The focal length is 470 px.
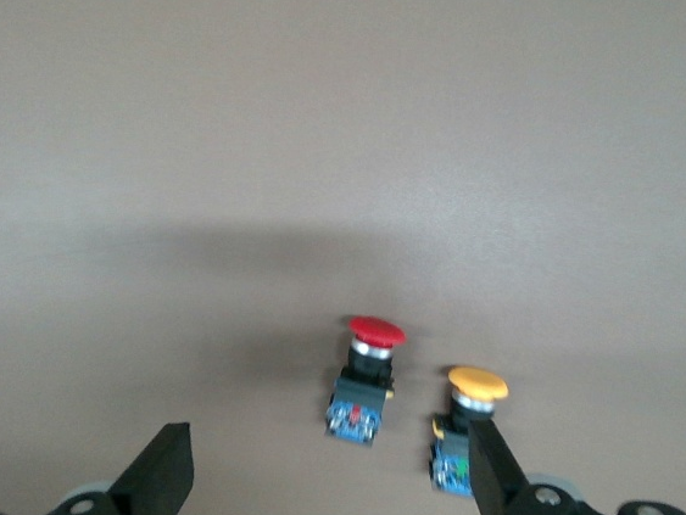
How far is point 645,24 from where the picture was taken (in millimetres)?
303

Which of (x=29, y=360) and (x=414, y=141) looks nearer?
(x=414, y=141)

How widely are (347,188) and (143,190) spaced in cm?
14.4

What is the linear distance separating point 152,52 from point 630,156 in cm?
33.5

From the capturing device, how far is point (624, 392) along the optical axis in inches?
12.44

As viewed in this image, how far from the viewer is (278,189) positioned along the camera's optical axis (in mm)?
328

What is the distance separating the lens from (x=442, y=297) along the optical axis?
323 mm

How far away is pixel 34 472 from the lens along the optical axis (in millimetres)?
352

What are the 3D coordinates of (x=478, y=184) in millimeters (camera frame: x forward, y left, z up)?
(317, -92, 50)

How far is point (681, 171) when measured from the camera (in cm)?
30.6

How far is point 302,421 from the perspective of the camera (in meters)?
0.335

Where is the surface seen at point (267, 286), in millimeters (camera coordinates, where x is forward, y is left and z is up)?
(332, 53, -20)

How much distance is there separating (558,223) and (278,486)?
27.0 cm

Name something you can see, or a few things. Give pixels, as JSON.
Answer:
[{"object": "yellow-capped button", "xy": [467, 432]}]

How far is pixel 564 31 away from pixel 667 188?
0.414ft

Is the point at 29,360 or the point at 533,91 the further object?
the point at 29,360

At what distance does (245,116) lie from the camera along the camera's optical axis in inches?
12.89
